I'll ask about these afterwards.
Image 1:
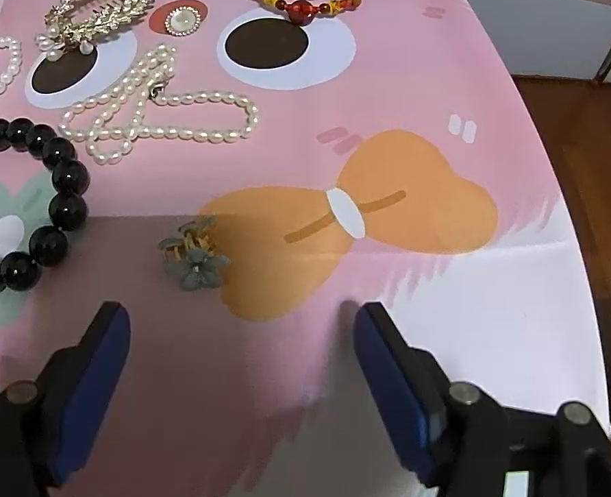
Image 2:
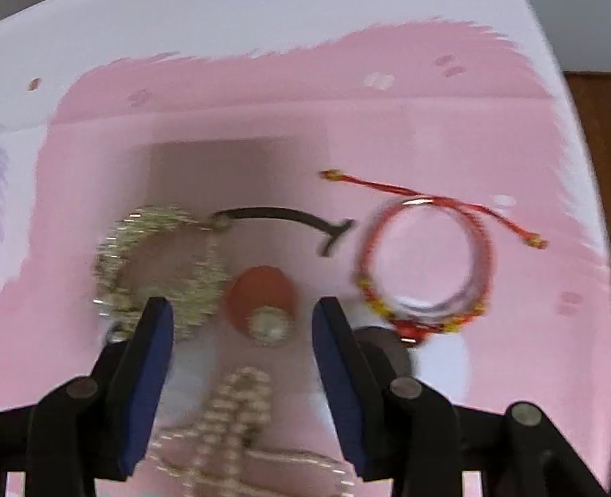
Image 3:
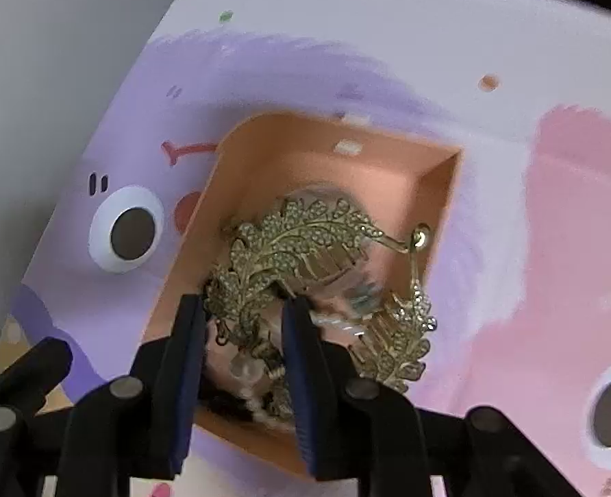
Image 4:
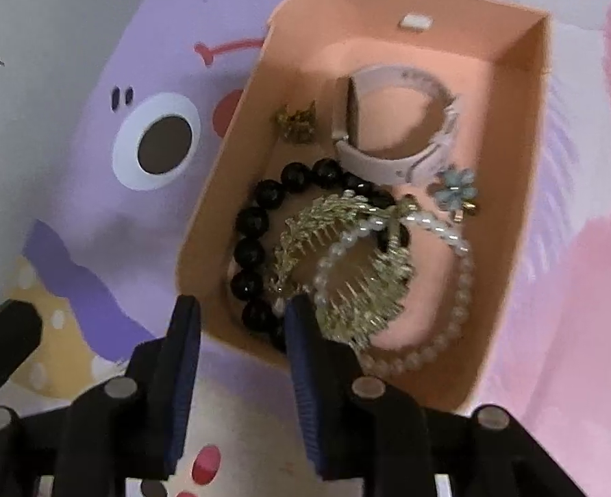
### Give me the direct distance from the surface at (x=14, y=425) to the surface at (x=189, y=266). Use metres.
0.117

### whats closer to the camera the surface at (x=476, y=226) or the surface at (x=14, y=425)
surface at (x=14, y=425)

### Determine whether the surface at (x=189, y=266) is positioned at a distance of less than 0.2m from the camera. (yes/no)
yes

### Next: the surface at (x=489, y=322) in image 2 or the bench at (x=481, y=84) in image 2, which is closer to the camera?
surface at (x=489, y=322) in image 2

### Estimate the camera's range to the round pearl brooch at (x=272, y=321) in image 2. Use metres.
0.184

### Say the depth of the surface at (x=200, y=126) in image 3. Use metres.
0.298

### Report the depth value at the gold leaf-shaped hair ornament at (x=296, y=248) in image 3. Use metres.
0.228

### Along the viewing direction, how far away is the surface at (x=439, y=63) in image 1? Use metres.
0.181

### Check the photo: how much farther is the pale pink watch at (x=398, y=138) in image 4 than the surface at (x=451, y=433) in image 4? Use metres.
0.123

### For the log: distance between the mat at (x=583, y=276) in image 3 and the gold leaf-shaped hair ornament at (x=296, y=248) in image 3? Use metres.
0.177

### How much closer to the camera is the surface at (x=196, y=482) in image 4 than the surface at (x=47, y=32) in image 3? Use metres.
0.433

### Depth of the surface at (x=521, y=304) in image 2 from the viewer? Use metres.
0.172

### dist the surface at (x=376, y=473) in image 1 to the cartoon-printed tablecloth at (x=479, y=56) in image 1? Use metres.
0.189

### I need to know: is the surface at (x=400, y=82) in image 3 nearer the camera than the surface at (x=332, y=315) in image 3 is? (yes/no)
no

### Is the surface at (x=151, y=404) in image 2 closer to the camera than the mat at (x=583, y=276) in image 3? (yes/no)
yes

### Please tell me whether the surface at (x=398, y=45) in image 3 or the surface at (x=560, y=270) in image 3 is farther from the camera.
surface at (x=398, y=45) in image 3

